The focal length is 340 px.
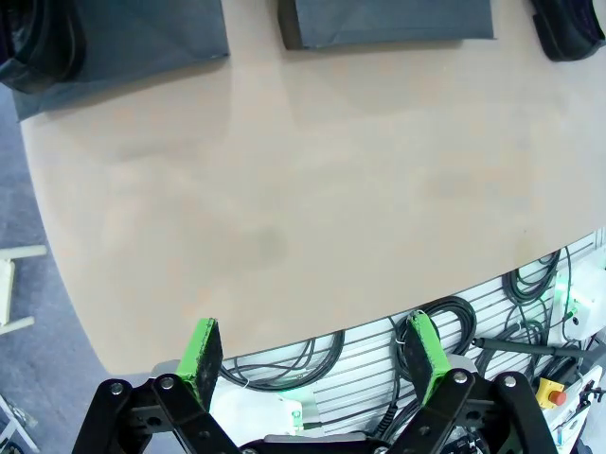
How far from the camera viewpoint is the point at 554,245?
43.2 centimetres

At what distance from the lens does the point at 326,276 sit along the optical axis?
380 millimetres

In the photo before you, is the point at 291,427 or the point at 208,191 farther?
the point at 291,427

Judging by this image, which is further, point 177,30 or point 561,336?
point 561,336

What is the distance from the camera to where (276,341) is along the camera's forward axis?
0.390m

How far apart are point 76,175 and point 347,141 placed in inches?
11.60

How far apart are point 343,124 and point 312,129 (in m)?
0.033

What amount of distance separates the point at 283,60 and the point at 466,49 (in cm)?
22.5

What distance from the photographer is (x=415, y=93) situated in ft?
1.141

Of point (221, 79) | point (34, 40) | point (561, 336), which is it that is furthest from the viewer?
point (561, 336)

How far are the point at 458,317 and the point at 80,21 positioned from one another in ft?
2.340

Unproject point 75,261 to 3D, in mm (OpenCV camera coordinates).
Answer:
(-259, 37, 332)

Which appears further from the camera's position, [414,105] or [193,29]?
[414,105]

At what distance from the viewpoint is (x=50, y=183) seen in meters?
0.307

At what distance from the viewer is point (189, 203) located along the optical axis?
1.113 ft

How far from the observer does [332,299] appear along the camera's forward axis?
388 mm

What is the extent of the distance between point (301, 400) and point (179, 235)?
15.70 inches

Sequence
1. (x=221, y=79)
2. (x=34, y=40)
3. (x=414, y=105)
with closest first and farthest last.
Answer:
1. (x=34, y=40)
2. (x=221, y=79)
3. (x=414, y=105)

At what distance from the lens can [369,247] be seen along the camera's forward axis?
380mm

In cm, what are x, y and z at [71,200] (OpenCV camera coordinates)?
(-25.2, -3.1, 31.6)

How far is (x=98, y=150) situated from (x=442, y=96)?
0.384 m

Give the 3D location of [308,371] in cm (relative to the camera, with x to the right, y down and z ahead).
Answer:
(1.1, 24.6, 55.9)

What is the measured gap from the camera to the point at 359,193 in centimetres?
36.4
